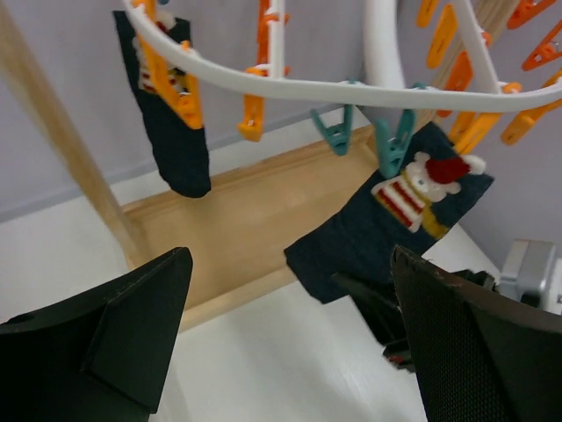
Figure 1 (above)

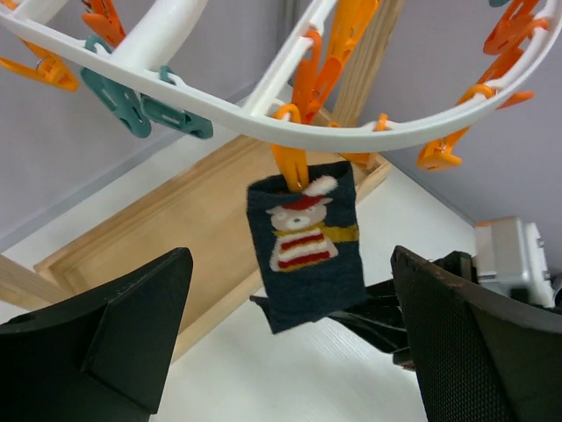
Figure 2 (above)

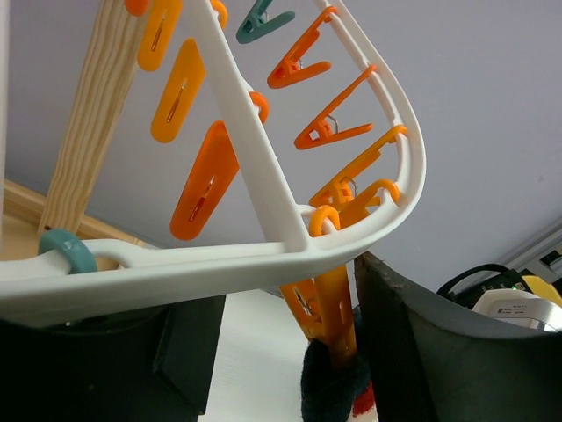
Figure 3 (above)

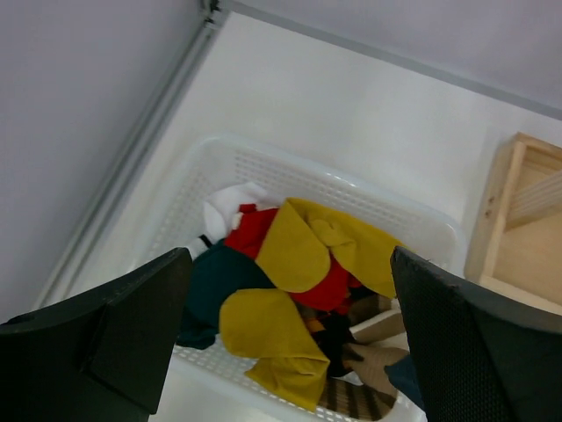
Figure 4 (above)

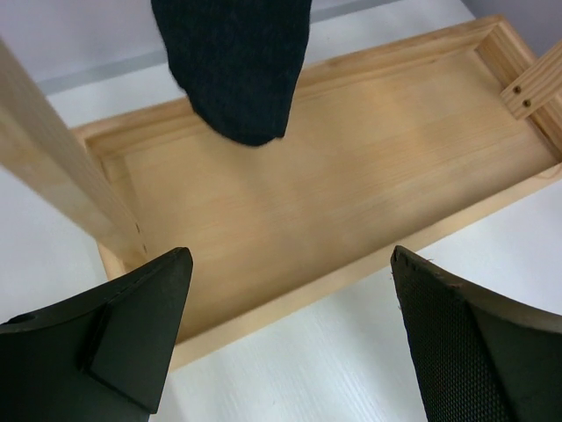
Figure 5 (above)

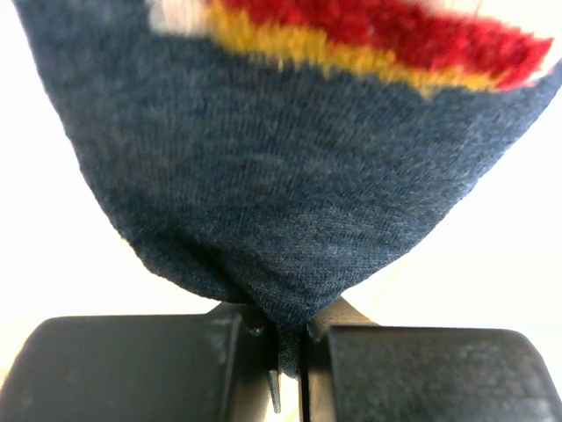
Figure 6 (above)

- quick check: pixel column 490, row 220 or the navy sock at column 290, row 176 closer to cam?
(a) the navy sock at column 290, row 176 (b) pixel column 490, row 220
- (a)
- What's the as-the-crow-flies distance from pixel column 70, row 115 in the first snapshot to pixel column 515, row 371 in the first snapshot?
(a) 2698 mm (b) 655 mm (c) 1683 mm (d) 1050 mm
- (b)
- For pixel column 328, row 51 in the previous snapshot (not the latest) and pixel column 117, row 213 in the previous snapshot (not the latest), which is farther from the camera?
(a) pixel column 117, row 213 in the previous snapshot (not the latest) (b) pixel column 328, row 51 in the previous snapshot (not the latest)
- (b)
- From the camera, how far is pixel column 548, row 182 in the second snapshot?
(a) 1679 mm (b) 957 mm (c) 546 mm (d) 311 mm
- (c)
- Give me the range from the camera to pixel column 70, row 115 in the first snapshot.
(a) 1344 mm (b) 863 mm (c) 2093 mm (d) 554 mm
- (d)
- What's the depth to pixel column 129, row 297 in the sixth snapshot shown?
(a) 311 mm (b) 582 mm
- (a)
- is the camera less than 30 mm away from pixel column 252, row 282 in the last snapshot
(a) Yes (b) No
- (b)
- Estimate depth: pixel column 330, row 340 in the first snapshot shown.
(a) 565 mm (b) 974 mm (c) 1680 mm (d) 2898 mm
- (a)
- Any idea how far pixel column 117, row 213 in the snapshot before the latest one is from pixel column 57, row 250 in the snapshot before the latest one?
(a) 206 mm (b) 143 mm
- (b)
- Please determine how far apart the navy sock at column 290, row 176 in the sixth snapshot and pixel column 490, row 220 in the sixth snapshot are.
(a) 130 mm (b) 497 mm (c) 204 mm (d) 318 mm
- (b)
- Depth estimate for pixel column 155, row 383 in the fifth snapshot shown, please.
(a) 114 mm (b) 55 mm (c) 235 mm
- (a)
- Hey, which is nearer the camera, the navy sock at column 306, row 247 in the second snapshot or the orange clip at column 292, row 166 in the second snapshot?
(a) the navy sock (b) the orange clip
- (b)
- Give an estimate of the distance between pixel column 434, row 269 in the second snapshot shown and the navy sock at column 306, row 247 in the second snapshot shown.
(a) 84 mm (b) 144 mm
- (b)
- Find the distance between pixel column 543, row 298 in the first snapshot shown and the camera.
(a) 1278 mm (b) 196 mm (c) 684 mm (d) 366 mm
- (b)
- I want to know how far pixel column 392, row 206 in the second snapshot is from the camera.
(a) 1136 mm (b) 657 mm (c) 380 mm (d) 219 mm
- (b)
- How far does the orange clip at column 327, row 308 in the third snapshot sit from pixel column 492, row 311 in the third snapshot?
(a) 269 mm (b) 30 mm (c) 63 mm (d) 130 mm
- (d)
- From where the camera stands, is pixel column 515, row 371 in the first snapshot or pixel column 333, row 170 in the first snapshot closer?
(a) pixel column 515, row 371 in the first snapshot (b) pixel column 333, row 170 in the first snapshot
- (a)
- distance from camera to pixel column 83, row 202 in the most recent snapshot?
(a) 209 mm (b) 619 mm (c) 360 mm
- (c)
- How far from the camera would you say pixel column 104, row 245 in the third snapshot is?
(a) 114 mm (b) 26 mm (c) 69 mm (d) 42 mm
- (c)
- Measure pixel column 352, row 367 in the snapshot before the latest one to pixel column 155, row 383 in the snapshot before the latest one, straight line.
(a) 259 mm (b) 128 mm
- (a)
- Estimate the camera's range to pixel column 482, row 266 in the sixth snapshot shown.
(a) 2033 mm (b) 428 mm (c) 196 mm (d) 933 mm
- (b)
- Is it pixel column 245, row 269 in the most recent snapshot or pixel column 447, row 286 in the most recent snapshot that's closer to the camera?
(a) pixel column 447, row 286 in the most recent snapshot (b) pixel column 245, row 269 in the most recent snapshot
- (b)
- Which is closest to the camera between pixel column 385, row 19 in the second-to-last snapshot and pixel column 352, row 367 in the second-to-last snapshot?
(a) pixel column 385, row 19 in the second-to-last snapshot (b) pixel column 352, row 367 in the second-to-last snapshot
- (b)
